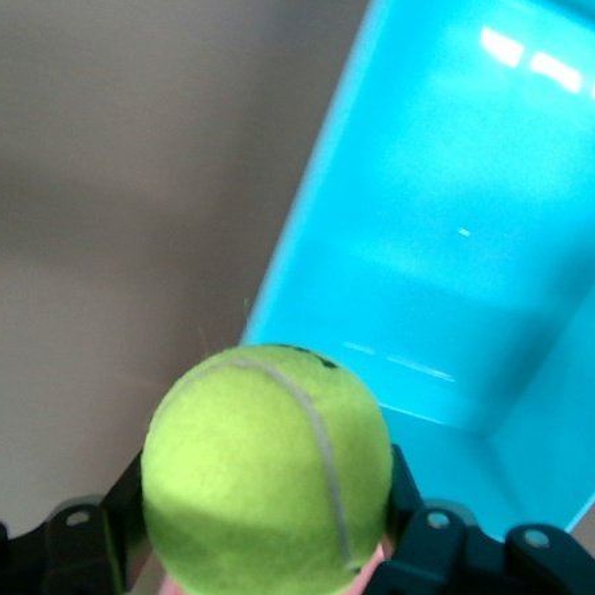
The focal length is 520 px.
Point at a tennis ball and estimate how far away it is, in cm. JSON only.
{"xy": [267, 460], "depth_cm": 11.4}
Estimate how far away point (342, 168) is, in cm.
33.1
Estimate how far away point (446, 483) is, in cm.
36.2
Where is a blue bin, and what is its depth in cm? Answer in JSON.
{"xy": [508, 241], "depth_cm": 35.5}
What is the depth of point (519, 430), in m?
0.391
